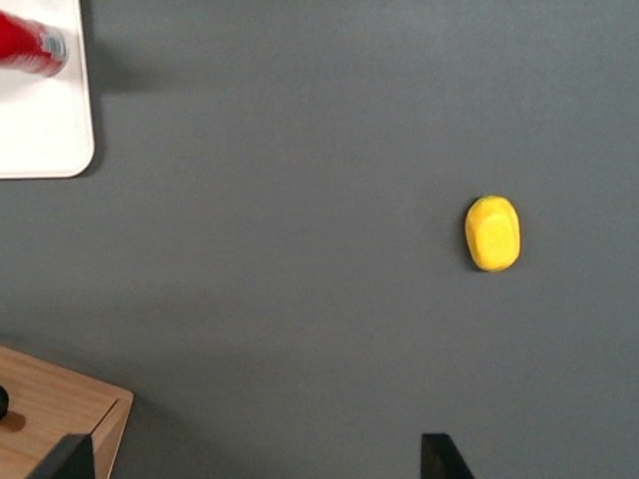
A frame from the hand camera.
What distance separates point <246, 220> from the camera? 61.4 centimeters, roughly.
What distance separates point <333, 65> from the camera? 57.9 centimeters, roughly.
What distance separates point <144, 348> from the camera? 64.6 centimeters, roughly.
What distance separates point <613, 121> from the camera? 59.5 centimeters, roughly.
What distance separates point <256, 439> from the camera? 67.3 centimeters, roughly.
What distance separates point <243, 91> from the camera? 58.4 centimeters, roughly.
